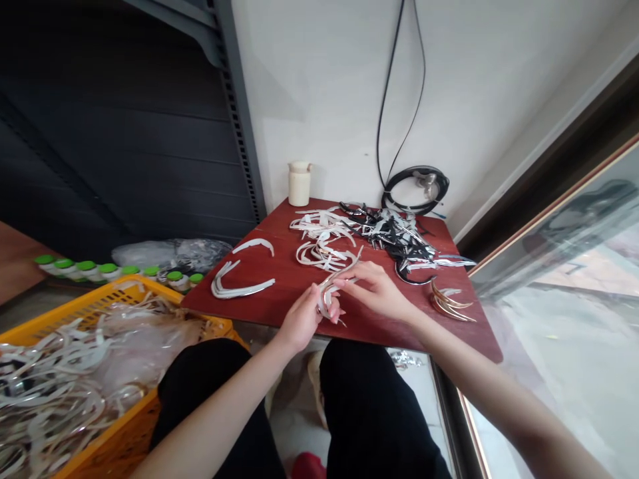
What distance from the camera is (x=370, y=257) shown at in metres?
0.525

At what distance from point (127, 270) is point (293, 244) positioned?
0.679 meters

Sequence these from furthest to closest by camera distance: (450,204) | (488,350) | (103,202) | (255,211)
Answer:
1. (103,202)
2. (255,211)
3. (450,204)
4. (488,350)

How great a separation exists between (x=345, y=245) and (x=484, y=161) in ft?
1.707

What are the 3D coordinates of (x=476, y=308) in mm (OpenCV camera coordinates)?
(333, 196, 413)

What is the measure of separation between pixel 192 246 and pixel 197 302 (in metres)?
0.673

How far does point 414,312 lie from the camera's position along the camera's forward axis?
28.1 cm

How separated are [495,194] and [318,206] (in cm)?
54.4

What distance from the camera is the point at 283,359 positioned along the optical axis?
0.899 feet

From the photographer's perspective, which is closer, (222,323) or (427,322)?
(427,322)

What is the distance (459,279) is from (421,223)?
0.309 m

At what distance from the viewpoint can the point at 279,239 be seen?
0.565 metres

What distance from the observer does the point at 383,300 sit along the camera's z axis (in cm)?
28.8

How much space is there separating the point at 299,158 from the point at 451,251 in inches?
23.36

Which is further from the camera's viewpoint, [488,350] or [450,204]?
[450,204]

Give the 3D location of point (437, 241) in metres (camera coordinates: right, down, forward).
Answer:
(0.363, 0.009, 0.613)

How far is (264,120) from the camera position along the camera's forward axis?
1.979 feet

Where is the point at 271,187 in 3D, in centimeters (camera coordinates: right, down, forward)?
(-17.1, -25.4, 78.9)

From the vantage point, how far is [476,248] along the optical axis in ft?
2.305

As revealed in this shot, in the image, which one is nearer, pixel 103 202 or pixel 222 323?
pixel 222 323

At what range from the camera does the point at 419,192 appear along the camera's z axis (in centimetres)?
69.2

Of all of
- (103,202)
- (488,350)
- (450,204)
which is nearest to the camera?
(488,350)

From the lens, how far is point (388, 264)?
1.658ft
